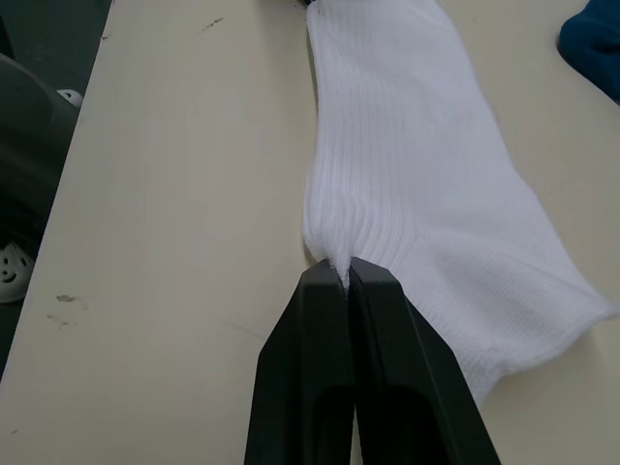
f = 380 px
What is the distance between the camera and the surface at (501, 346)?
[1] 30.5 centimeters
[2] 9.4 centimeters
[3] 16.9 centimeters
[2]
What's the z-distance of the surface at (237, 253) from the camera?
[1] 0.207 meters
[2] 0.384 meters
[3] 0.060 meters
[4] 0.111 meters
[4]
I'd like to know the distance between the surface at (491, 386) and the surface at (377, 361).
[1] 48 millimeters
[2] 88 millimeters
[1]
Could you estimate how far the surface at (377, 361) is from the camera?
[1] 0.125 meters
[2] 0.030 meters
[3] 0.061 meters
[3]
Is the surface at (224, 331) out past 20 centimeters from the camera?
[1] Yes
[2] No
[2]
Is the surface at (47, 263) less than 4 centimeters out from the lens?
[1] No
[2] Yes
[1]
